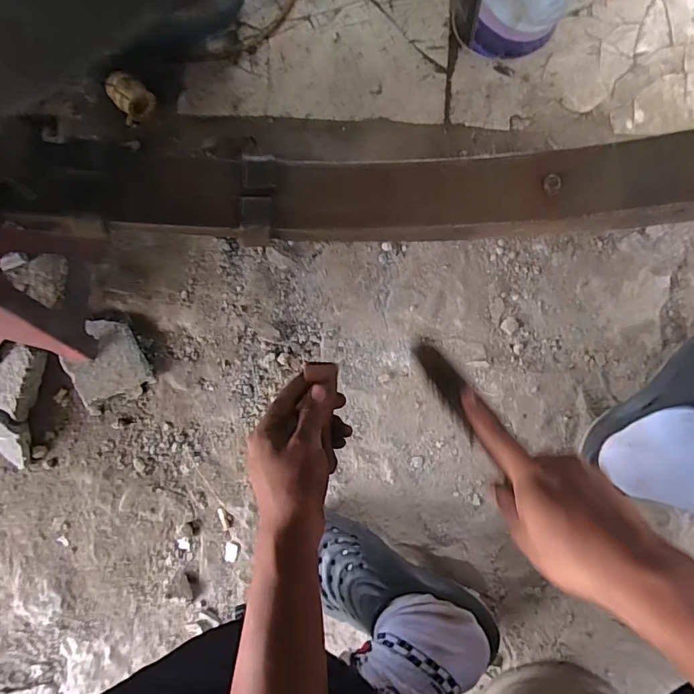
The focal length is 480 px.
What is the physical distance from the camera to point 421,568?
0.598 m

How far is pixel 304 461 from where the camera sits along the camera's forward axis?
0.378 m

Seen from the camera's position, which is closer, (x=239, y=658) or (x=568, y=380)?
(x=239, y=658)

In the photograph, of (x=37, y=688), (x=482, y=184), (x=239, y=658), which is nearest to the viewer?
(x=239, y=658)

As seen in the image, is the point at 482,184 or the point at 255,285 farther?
the point at 255,285

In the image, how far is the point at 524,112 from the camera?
67.3cm

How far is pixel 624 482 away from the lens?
20.58 inches

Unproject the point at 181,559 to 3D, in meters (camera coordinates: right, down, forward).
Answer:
(-0.223, 0.286, 0.645)

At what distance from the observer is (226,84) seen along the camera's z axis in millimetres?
707

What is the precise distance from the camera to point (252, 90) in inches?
27.79

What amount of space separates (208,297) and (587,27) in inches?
25.75

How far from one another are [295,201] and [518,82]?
0.463 metres

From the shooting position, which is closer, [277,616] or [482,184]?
[277,616]

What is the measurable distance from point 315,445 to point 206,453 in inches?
13.01

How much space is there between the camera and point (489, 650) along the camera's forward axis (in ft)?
1.709

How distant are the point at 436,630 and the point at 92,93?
838 mm

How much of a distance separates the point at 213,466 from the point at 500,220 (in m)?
0.486

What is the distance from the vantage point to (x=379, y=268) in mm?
652

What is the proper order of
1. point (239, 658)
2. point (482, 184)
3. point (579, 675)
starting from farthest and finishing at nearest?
point (579, 675) > point (482, 184) > point (239, 658)

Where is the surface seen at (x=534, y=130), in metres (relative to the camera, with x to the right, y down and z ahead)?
(0.261, -0.300, 0.667)

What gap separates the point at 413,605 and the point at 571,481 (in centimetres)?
26.5

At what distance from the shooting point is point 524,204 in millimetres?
409

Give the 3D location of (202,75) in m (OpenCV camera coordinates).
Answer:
(-0.214, -0.402, 0.711)
